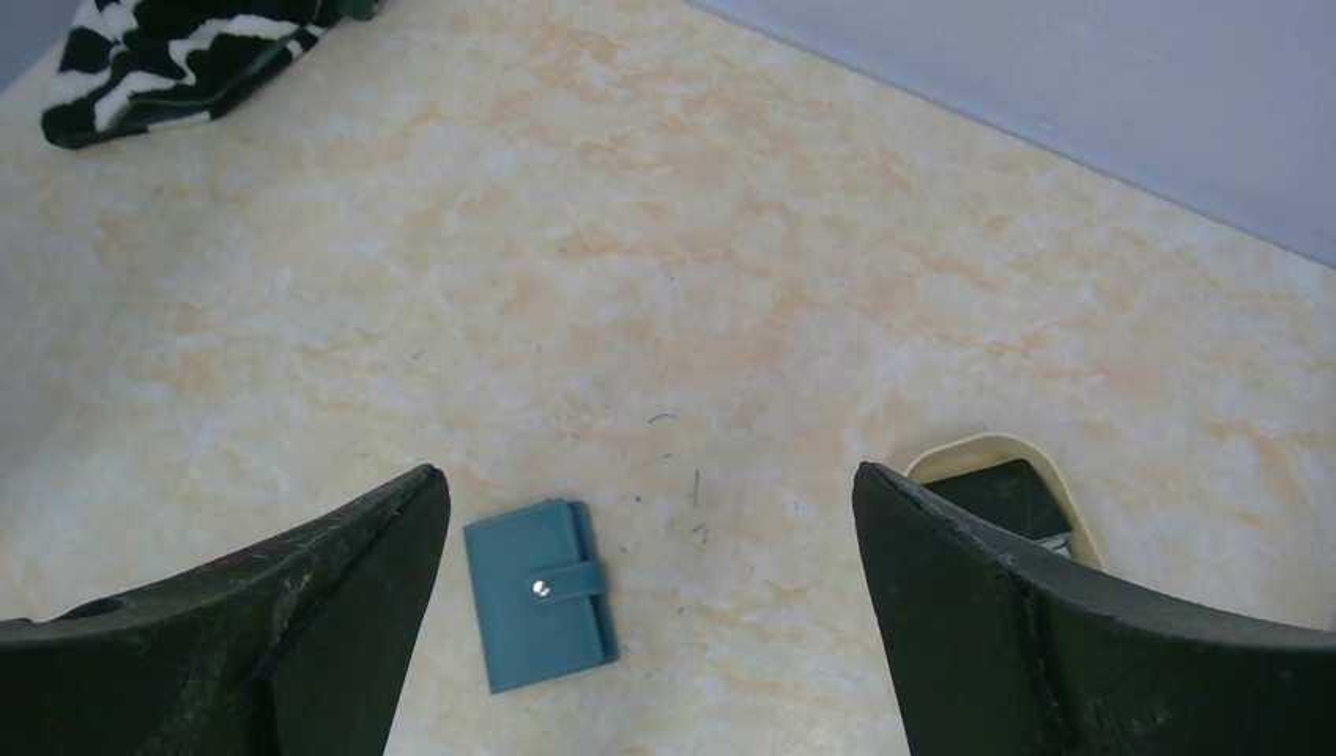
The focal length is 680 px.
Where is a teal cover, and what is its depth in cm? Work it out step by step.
Position in the image: (536, 567)
Endpoints: (524, 508), (555, 675)
Apparent size = √((555 - 524)² + (675 - 508)²) = 170 px
True size ≈ 10.3 cm
Depth = focal length × true size / apparent size = 680 × 10.3 / 170 = 41.2 cm
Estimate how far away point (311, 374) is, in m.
0.502
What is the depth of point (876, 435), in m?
0.463
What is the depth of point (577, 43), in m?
0.599
